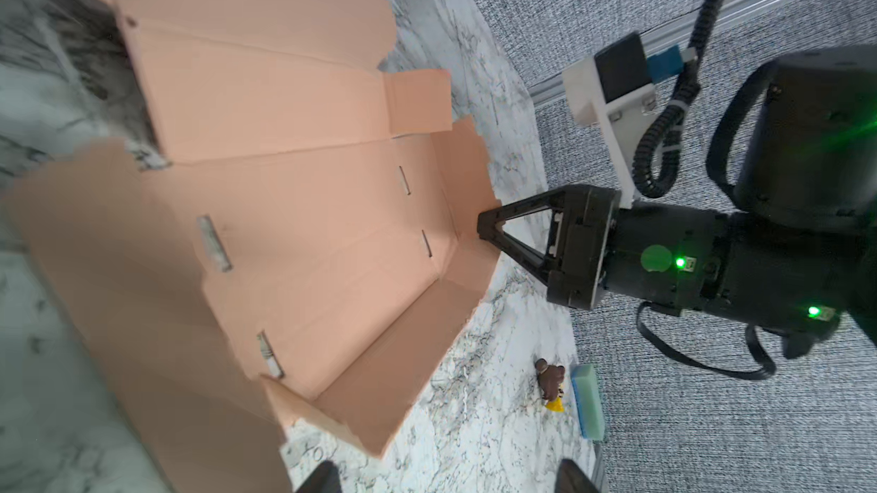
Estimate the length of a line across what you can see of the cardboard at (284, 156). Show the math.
True size ≈ 20.6 cm
Opposite edges: (56, 293), (430, 70)
Size in pixels = √((430 - 56)² + (293 - 70)²) = 435 px
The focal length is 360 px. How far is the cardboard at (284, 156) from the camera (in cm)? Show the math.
Distance from the camera = focal length × true size / size in pixels = 360 × 20.6 / 435 = 17.0 cm
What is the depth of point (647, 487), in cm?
69.8
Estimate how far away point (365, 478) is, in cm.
17.4
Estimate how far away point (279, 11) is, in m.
0.16
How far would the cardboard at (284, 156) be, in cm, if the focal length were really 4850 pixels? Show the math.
Distance from the camera = focal length × true size / size in pixels = 4850 × 20.6 / 435 = 229.7 cm
